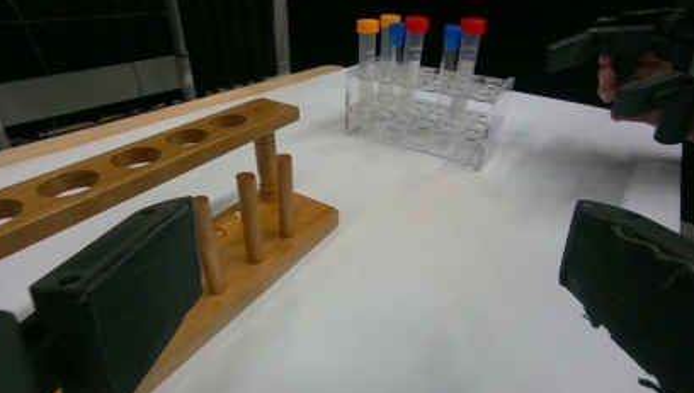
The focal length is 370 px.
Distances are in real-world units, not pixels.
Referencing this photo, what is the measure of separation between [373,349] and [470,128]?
0.766ft

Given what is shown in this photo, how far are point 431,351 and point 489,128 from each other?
223mm

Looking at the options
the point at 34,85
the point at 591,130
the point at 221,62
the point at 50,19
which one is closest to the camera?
the point at 591,130

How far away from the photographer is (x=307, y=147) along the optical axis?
394mm

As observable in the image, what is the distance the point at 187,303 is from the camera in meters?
0.083

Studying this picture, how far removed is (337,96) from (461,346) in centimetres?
42.1

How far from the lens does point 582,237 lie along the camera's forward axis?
80 millimetres

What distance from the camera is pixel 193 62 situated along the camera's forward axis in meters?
2.211

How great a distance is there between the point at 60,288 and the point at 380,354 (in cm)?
16.2

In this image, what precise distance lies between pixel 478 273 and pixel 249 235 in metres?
0.147

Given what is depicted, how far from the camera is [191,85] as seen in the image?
1.751 metres

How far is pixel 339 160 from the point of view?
36.8 cm

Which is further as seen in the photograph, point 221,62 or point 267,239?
point 221,62

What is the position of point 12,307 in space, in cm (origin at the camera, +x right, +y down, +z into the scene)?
(-18.7, 6.2, 20.4)

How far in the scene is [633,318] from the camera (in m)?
0.068

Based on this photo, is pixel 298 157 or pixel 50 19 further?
pixel 50 19

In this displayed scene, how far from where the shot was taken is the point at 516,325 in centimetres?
20.6

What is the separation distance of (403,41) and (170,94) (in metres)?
2.201

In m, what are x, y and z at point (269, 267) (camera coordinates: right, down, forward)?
(-0.046, 0.042, 0.218)

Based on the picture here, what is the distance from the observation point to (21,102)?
1.353 meters

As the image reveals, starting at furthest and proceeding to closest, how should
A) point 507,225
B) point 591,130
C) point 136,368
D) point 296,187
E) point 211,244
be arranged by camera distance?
point 591,130
point 296,187
point 507,225
point 211,244
point 136,368

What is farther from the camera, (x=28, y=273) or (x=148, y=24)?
(x=148, y=24)

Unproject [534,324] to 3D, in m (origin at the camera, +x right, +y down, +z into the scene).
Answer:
(0.106, 0.072, 0.208)
